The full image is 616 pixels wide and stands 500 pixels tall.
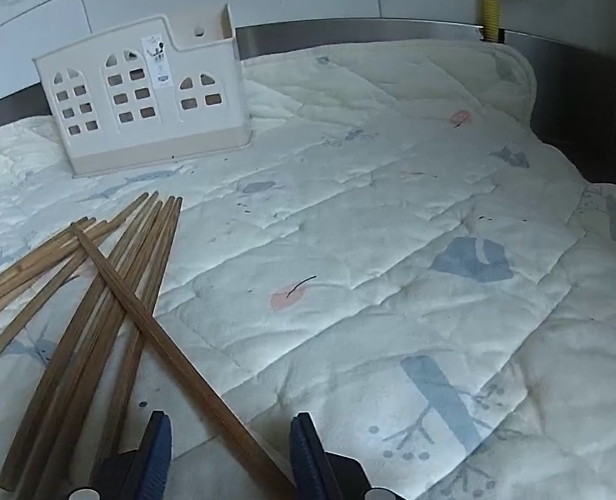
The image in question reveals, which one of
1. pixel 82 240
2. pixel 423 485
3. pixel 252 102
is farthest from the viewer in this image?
pixel 252 102

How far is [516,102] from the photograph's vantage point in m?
0.389

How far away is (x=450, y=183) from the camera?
27.9 cm

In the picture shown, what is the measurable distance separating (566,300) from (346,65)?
12.32 inches

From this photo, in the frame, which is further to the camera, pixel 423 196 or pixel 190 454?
pixel 423 196

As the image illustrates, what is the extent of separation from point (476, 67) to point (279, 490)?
42.4 centimetres

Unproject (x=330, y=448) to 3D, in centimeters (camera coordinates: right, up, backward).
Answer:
(0.9, -6.1, -11.7)

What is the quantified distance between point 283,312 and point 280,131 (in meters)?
0.270

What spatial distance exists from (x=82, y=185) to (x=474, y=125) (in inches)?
15.78

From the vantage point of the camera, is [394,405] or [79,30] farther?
[79,30]

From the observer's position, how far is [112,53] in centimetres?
30.4

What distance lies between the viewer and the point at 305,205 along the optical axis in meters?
0.259

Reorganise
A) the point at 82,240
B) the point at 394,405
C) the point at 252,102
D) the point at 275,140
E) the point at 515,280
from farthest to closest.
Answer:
the point at 252,102 > the point at 275,140 > the point at 82,240 > the point at 515,280 > the point at 394,405

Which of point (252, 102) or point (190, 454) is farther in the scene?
point (252, 102)

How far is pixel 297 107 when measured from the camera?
1.374 feet

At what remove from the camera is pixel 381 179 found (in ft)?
0.943

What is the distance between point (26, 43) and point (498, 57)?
557 mm

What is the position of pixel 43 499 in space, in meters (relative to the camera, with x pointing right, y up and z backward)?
(-0.085, -0.081, -0.094)

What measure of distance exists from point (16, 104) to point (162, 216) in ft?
1.222

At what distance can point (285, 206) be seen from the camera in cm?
25.9

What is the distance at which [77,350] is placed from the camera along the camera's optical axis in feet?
0.517

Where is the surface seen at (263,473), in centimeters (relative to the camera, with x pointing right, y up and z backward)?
(-1.2, -6.7, -11.0)

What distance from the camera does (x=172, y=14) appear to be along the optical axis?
0.394 meters
